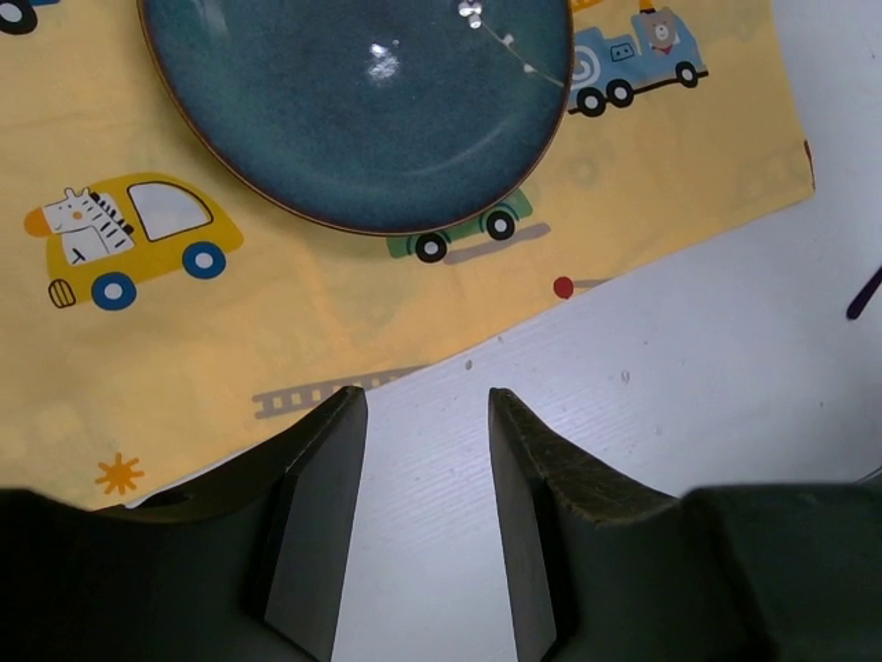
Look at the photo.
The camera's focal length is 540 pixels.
> What side-to-side motion aligns the claw with the cloth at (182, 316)?
0.12 meters left
> Would you say the dark blue plate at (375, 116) is less than 0.084 meters from the gripper's fingertips? Return a boolean.
false
> How far forward until the jaws are level with the cloth?
~0.09 meters
